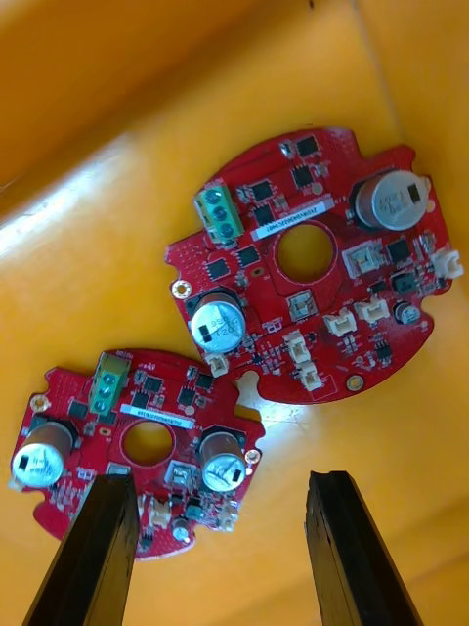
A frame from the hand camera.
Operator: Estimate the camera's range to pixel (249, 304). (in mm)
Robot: 129 millimetres
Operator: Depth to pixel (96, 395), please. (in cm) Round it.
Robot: 13 centimetres
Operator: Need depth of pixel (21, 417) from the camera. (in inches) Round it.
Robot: 6 inches
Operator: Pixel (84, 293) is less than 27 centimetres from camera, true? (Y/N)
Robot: Y
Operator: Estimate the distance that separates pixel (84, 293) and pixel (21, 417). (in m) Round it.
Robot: 0.06 metres
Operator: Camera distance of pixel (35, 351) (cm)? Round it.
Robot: 14 centimetres
